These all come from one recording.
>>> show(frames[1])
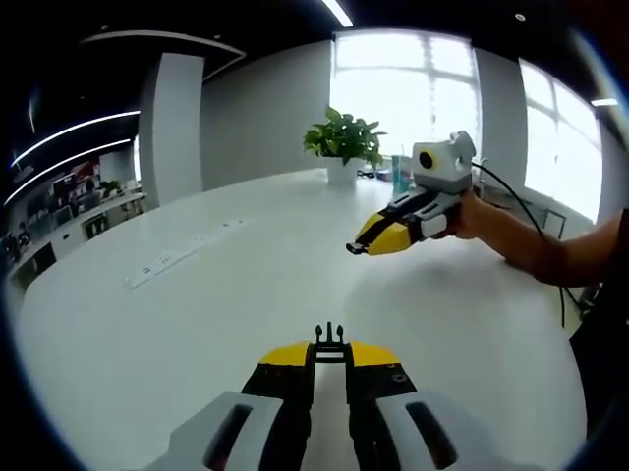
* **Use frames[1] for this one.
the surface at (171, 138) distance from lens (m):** 1.6
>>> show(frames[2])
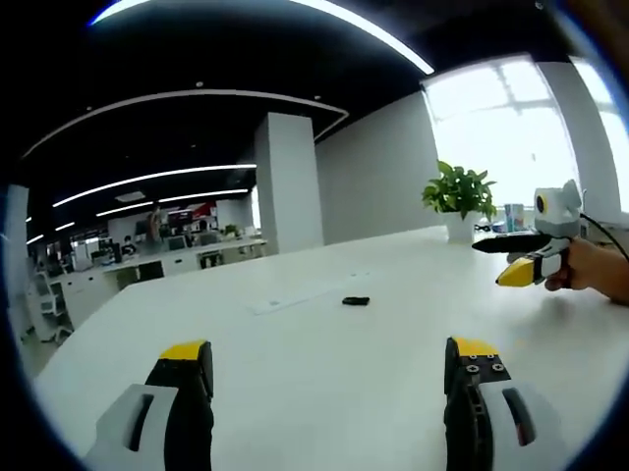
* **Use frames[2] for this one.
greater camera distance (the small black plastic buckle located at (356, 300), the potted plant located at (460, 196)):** potted plant
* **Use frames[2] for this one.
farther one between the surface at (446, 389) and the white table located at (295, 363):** white table located at (295, 363)
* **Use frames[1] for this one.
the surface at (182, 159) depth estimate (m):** 1.9
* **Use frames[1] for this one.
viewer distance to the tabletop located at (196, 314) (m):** 0.2
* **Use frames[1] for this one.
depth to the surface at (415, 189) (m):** 0.3
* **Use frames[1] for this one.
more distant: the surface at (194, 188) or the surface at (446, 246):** surface at (194, 188)
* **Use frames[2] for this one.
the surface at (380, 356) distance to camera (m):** 0.2
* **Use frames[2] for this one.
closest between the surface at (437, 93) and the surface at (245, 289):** surface at (245, 289)
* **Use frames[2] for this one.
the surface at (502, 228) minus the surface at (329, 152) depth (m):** -2.5
